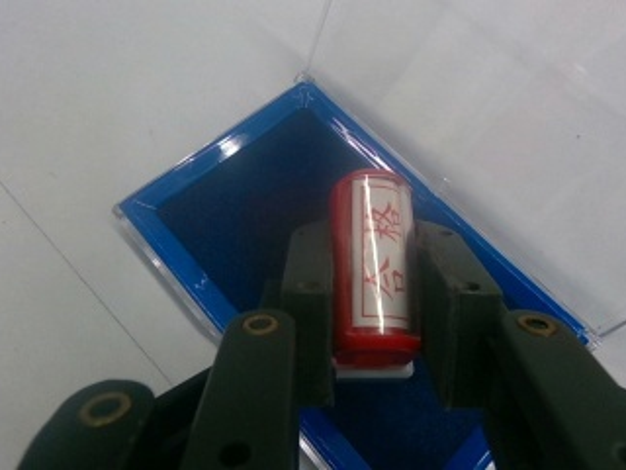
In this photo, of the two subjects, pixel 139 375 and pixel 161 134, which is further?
pixel 161 134

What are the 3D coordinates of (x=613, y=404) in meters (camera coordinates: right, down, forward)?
(0.038, 0.021, 0.051)

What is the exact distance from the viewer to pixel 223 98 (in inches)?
7.08

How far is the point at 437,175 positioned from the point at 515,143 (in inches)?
1.49

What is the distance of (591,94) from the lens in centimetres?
18.2

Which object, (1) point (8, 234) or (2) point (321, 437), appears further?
(1) point (8, 234)

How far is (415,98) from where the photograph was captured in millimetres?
180

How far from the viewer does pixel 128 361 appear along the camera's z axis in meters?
0.138

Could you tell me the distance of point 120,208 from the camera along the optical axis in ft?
0.463

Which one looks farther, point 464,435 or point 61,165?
point 61,165

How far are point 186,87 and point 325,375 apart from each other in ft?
0.483

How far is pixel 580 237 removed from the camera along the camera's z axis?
15.5 cm

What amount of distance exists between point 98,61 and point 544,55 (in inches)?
7.86

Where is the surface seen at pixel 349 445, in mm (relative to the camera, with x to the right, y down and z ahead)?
(10, 57, 115)

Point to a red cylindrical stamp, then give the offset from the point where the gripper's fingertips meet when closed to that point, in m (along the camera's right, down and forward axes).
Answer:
[370,267], offset (-0.002, 0.001, -0.021)

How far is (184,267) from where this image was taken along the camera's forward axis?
5.27 inches

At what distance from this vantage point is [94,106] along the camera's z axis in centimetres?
17.8
